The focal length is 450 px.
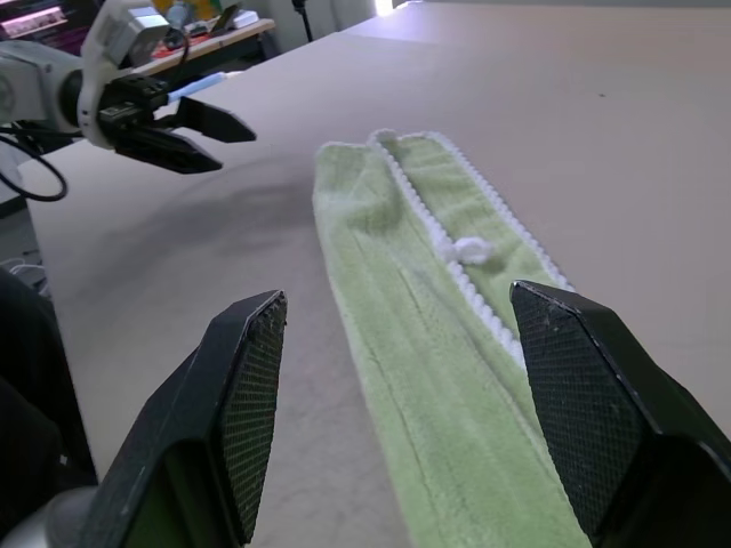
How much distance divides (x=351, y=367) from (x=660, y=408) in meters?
0.197

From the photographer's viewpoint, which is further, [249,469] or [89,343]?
[89,343]

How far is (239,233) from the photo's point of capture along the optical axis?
0.375 m

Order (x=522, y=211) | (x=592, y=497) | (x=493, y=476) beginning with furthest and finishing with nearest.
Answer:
1. (x=522, y=211)
2. (x=493, y=476)
3. (x=592, y=497)

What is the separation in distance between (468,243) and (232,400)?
0.251 metres

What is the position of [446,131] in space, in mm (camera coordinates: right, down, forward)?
(84, -136, 432)

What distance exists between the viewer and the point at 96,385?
0.955 feet

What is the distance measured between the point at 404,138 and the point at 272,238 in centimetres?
17.0

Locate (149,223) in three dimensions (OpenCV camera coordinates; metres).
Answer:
(-0.199, -0.048, 0.425)

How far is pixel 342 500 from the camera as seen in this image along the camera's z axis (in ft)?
0.642

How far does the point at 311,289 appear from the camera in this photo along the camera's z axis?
30.2cm

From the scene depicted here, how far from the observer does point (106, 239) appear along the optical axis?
0.424 meters

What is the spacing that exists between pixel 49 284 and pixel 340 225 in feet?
0.880

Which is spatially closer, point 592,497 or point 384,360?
point 592,497

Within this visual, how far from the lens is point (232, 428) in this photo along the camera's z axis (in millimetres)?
64

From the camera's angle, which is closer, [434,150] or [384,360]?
[384,360]

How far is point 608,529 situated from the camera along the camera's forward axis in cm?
6.5

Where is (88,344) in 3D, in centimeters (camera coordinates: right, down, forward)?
(-19.5, 5.1, 32.2)

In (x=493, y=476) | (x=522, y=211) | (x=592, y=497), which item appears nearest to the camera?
(x=592, y=497)

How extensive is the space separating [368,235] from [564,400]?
0.259 meters

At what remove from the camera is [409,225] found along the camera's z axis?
0.327 m

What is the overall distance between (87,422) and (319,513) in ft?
0.548

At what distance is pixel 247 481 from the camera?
70mm
